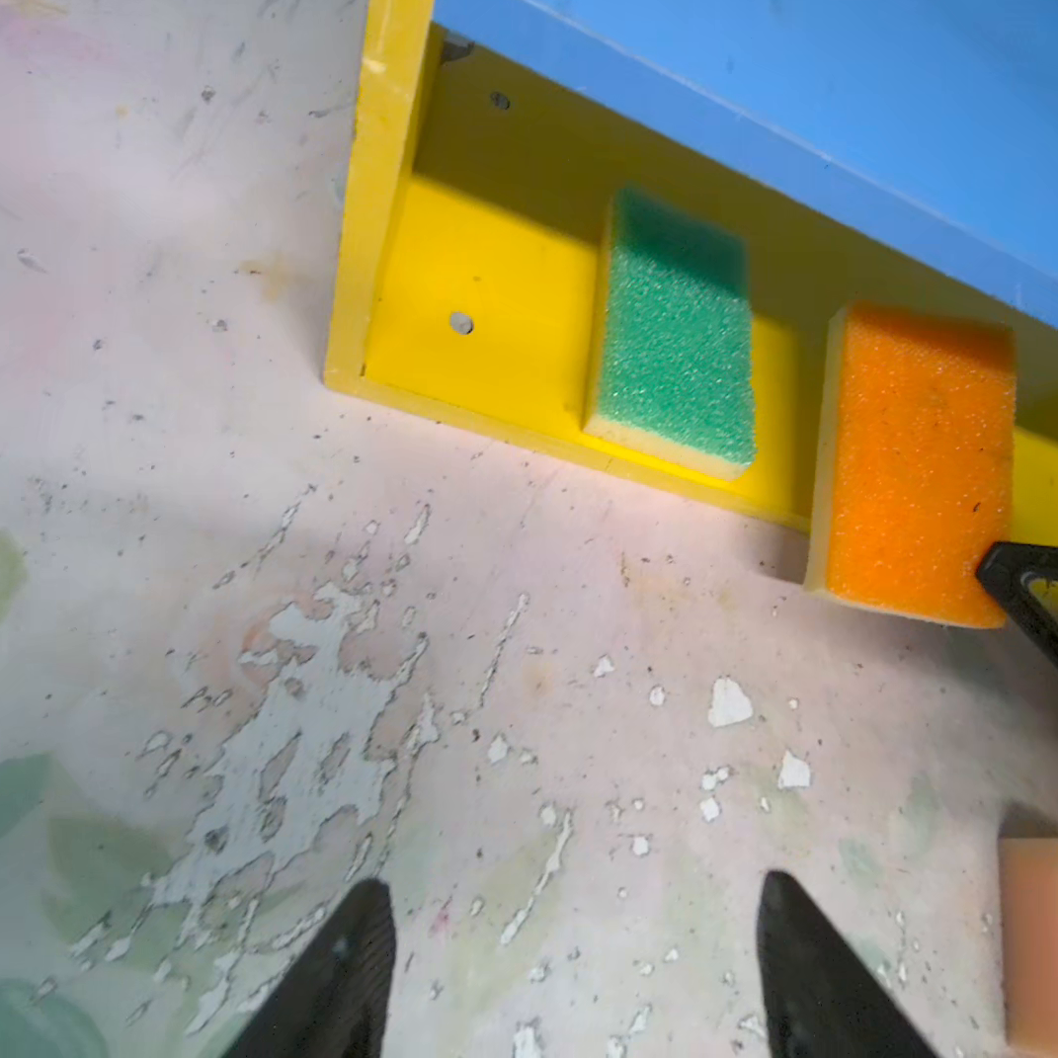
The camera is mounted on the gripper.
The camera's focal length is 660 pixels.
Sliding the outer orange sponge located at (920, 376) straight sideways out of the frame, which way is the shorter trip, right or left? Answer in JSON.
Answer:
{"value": "right"}
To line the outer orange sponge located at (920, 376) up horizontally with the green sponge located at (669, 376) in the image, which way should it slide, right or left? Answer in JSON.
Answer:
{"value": "left"}
